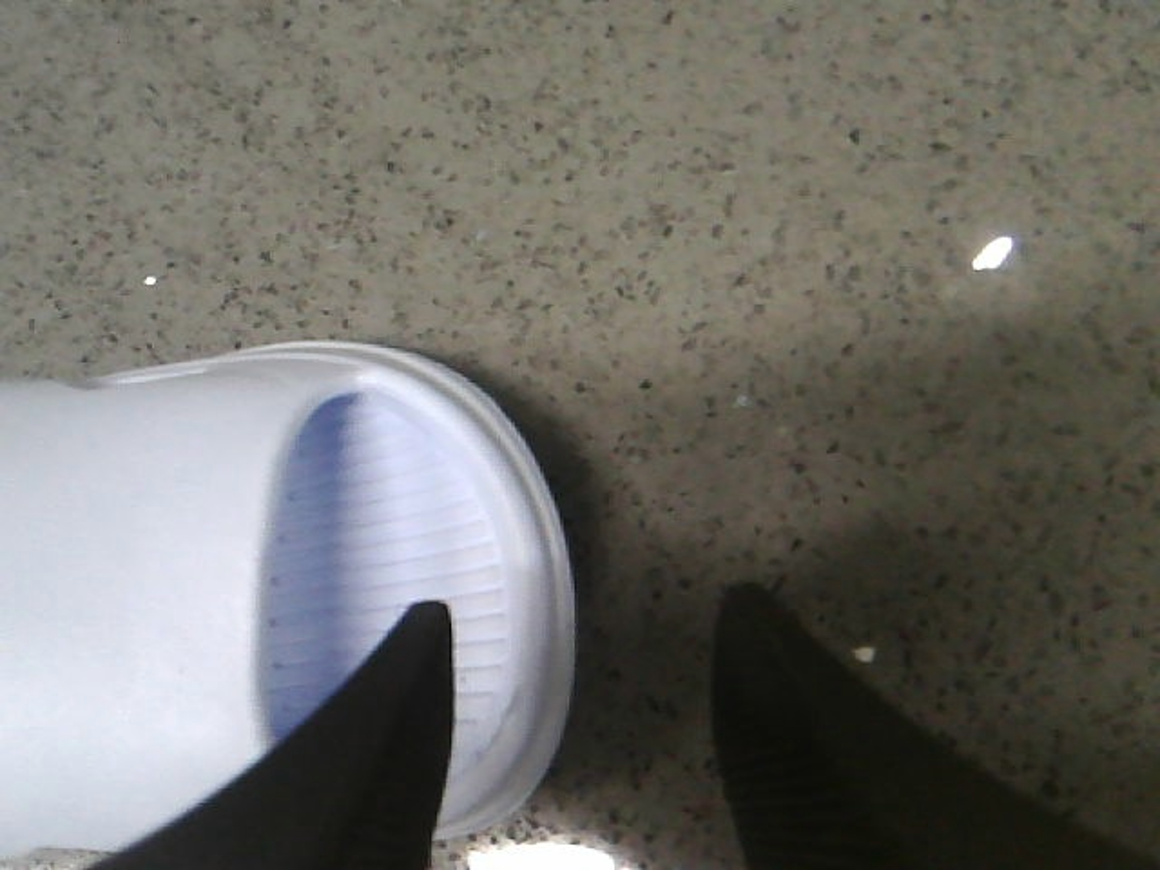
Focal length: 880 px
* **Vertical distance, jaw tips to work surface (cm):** 5.3
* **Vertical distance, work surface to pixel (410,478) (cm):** 1.6
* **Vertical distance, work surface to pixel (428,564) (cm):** 1.6
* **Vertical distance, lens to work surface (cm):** 17.0
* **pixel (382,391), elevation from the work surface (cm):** 2.3
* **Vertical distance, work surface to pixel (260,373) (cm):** 2.9
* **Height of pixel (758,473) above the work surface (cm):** 0.0
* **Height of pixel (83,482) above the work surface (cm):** 4.7
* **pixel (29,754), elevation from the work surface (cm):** 4.8
